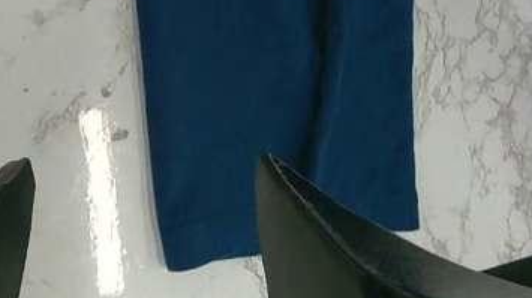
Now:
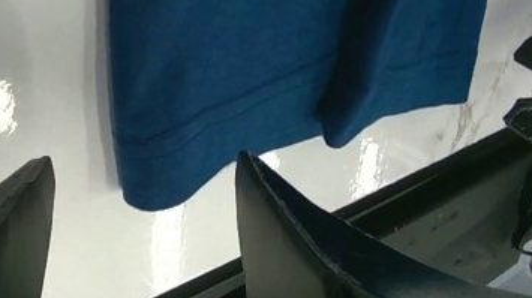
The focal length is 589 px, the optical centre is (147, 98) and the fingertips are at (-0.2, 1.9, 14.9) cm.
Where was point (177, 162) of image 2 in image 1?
[193, 243]
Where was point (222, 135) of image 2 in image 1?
[224, 233]
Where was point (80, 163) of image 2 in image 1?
[140, 249]
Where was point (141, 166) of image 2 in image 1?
[174, 241]
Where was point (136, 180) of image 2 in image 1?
[171, 250]
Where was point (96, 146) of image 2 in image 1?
[150, 240]
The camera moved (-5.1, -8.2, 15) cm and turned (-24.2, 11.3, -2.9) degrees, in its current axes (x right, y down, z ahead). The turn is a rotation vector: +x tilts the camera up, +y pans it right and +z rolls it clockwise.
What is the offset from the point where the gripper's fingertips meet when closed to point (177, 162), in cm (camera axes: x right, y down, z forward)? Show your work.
In image 1: (193, 243)
Lens distortion: small
Without the rotation = (193, 243) rotated by (24.2, -11.3, 2.9) degrees = (74, -11)
Parallax in y = -11 - 162 = -173 px
Pixels from centre = -11 - 98 = -109 px
Depth = (focal length * move down - pixels from centre * move ahead) / parallax = (589 * (-8.2) - (-109) * 15) / (-173) = (-4829.8 - (-1635)) / (-173) = -3194.8 / (-173) = 18.5 cm
Right of the camera = (x - centre x) * depth / focal length = (177 - 147) * 18.5 / 589 = 0.9 cm
Down from the camera = (y - centre y) * depth / focal length = (162 - 98) * 18.5 / 589 = 2.0 cm
From the fingertips = (right, down, depth) - fingertips = (0.9, 2.0, 18.5) - (-0.2, 1.9, 14.9) = (1.1, 0.1, 3.6) cm
Between the fingers? no
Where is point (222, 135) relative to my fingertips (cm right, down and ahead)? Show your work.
In image 1: (224, 233)
Lens distortion: small
Without the rotation = (224, 233) rotated by (24.2, -11.3, 2.9) degrees = (105, -20)
Parallax in y = -20 - 135 = -155 px
Pixels from centre = -20 - 98 = -118 px
Depth = (focal length * move down - pixels from centre * move ahead) / parallax = (589 * (-8.2) - (-118) * 15) / (-155) = (-4829.8 - (-1770)) / (-155) = -3059.8 / (-155) = 19.7 cm
Right of the camera = (x - centre x) * depth / focal length = (222 - 147) * 19.7 / 589 = 2.5 cm
Down from the camera = (y - centre y) * depth / focal length = (135 - 98) * 19.7 / 589 = 1.2 cm
From the fingertips = (right, down, depth) - fingertips = (2.5, 1.2, 19.7) - (-0.2, 1.9, 14.9) = (2.7, -0.7, 4.8) cm
Between the fingers? no
